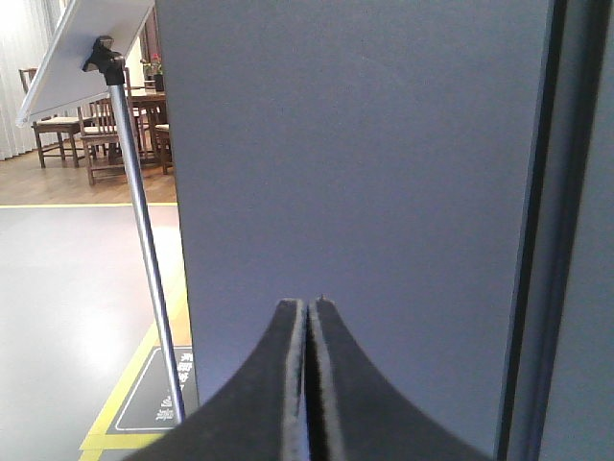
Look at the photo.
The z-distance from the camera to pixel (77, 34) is 645 millimetres.
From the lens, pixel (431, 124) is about 479 millimetres away.
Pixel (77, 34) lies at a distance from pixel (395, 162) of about 470 millimetres.
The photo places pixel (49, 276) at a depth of 2447 millimetres.
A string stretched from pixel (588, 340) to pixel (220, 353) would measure 425 millimetres.
